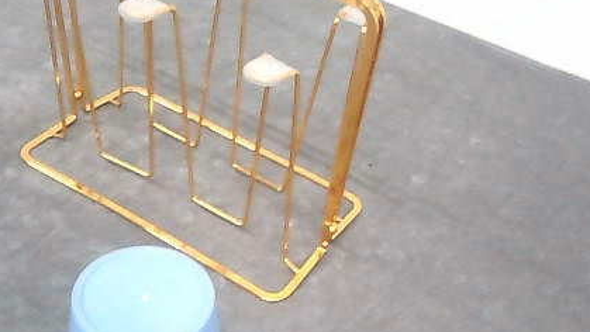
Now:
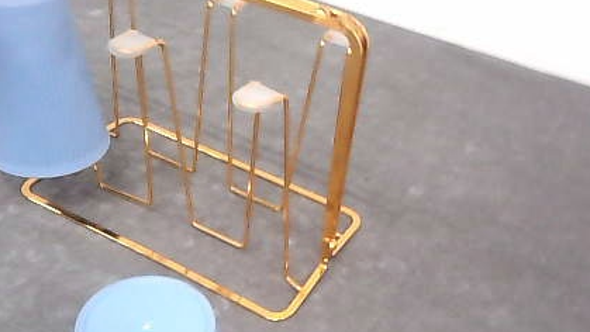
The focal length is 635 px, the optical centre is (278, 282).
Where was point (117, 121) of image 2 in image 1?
[121, 90]
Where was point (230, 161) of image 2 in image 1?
[234, 137]
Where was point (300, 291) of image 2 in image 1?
[297, 274]
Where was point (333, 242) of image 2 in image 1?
[333, 226]
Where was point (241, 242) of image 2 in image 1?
[241, 220]
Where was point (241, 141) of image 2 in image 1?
[245, 118]
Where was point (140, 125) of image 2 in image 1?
[144, 96]
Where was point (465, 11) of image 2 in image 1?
[479, 1]
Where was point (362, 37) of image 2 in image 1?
[379, 15]
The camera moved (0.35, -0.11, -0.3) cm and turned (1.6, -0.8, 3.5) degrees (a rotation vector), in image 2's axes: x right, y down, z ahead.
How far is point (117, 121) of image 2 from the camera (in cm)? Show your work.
Same point in image 1: (121, 90)
Lens distortion: small
Corrected for the turn = (121, 90) rotated by (-1.6, 0.8, -3.5) degrees = (121, 119)
Disparity in x = 121 - 117 = 4 px, too small to triangulate
Depth by eye ≈ 53.4 cm
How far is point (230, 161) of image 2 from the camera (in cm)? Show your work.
Same point in image 1: (234, 137)
Lens distortion: small
Corrected for the turn = (234, 137) rotated by (-1.6, 0.8, -3.5) degrees = (235, 158)
Disparity in x = 235 - 230 = 5 px, too small to triangulate
Depth by eye ≈ 49.3 cm
